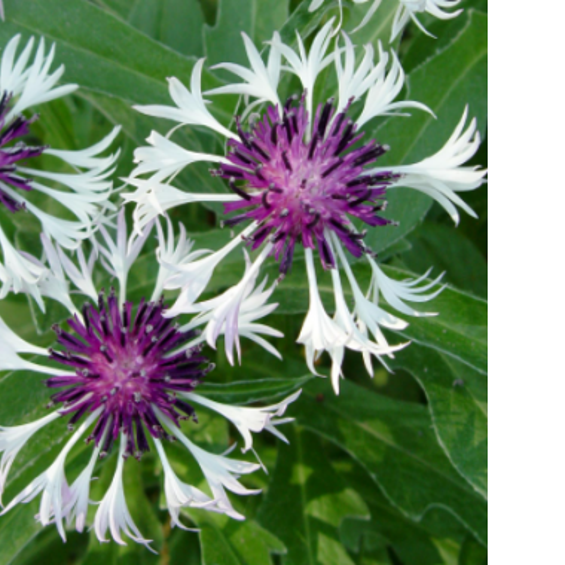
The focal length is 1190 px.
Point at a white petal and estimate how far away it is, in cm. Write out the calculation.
Position in the image: (323, 327)
Opposite edges: (307, 249), (335, 393)
Size in the image = √((335 − 307)² + (393 − 249)²) = 147 px
Real size ≈ 2.2 cm
Distance = focal length × real size / size in the image = 1190 × 2.2 / 147 = 17.8 cm
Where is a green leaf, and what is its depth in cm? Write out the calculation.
Position in the image: (427, 131)
Opposite edges: (376, 249), (479, 12)
Size in the image = √((479 − 376)² + (249 − 12)²) = 258 px
Real size ≈ 4.4 cm
Distance = focal length × real size / size in the image = 1190 × 4.4 / 258 = 20.3 cm
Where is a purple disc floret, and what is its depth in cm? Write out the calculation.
Position in the image: (305, 180)
Opposite edges: (226, 141), (390, 223)
Size in the image = √((390 − 226)² + (223 − 141)²) = 183 px
Real size ≈ 2.7 cm
Distance = focal length × real size / size in the image = 1190 × 2.7 / 183 = 17.6 cm
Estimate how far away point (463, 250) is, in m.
0.246
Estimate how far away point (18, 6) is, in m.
0.206
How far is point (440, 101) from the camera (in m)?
0.204
